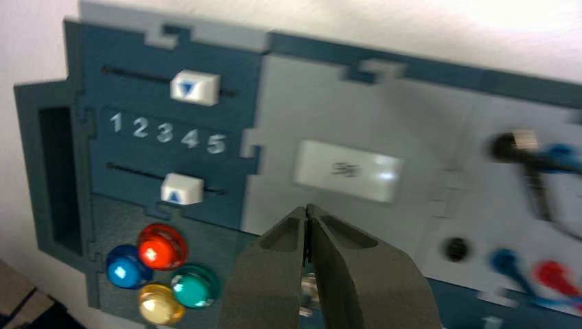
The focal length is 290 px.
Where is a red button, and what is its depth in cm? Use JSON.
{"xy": [163, 249], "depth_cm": 17.8}
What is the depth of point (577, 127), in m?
0.124
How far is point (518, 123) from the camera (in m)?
0.129
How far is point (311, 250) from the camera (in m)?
0.126
